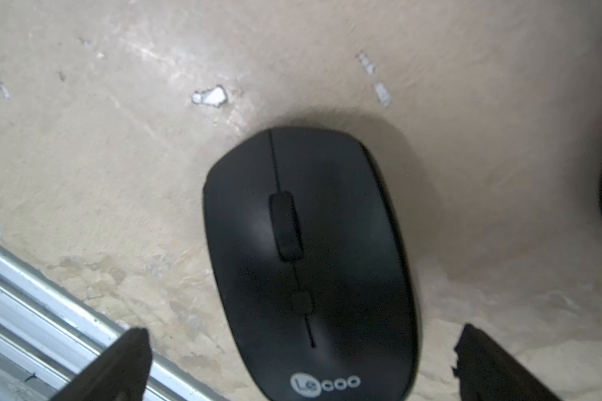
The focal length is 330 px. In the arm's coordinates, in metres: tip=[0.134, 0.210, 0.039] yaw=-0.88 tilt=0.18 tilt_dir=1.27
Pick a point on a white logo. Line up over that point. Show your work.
White logo: pixel (307, 384)
Spot straight below the gripper: (305, 355)
Gap right in the picture ≈ 0.000 m
Gap up in the picture ≈ -0.011 m
Picture right, in the arm's axes = (cos(yaw), sin(yaw)) = (cos(-0.88), sin(-0.88)) = (0.637, -0.771)
Picture up, in the arm's axes = (-sin(yaw), cos(yaw)) = (0.771, 0.637)
Move = gap right · picture right + gap up · picture up = 0.000 · (0.637, -0.771) + (-0.011) · (0.771, 0.637) = (-0.008, -0.007) m
New position = tip + move = (0.134, 0.210) + (-0.008, -0.007) = (0.126, 0.203) m
Distance to move = √((-0.008)² + (-0.007)²) = 0.011 m
Lined up before the move (within 0.02 m)? 0.011 < 0.02, so yes
